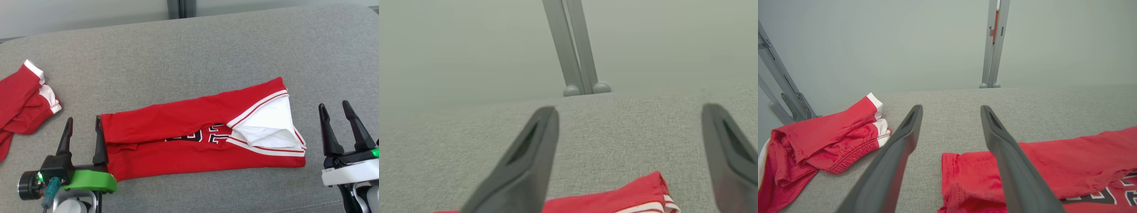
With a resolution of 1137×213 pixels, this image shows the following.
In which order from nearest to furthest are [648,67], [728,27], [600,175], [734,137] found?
[734,137]
[600,175]
[728,27]
[648,67]

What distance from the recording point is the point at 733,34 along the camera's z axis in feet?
2.229

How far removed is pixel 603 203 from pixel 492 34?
1.980 feet

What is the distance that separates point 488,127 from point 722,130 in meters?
0.399

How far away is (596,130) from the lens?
15.72 inches

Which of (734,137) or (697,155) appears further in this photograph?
(697,155)

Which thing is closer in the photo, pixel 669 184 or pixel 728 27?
pixel 669 184

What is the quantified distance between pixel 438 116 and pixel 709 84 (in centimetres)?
37.8

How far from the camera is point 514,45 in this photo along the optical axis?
80.5 centimetres

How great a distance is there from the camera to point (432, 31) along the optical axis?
2.729ft

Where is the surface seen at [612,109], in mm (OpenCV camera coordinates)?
(55, 3, 439)

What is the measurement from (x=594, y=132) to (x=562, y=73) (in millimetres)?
432

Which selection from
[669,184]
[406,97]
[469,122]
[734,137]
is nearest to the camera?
[734,137]

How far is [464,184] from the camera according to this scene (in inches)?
14.50

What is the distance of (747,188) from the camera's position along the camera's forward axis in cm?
7.5

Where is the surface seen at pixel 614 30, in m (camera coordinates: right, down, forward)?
(0.096, -0.158, 0.734)

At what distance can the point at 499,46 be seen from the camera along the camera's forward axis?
81.4cm

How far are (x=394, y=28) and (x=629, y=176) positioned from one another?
2.390 feet

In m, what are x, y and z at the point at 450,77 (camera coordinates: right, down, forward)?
(-0.274, -0.071, 0.886)

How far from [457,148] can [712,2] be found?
524 mm

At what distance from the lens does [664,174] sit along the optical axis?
12.23 inches

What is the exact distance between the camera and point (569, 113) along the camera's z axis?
0.452 meters

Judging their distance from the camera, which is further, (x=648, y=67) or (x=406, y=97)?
(x=406, y=97)
